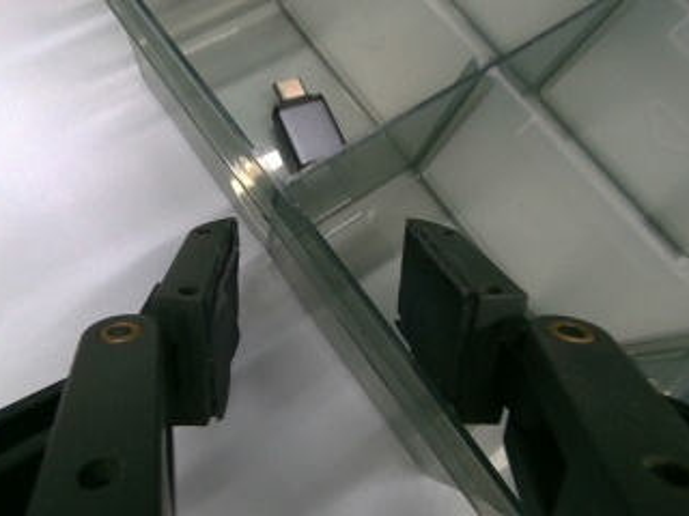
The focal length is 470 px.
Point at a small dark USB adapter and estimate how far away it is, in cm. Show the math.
Pixel: (308, 127)
Edges: (276, 133), (328, 107)
Span in the image = √((328 - 276)² + (133 - 107)²) = 58 px
Real span ≈ 1.5 cm
Depth = focal length · real span / span in the image = 470 · 1.5 / 58 = 12.2 cm
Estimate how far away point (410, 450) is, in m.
0.103
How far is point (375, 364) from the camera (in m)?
0.074
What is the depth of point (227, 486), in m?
0.099
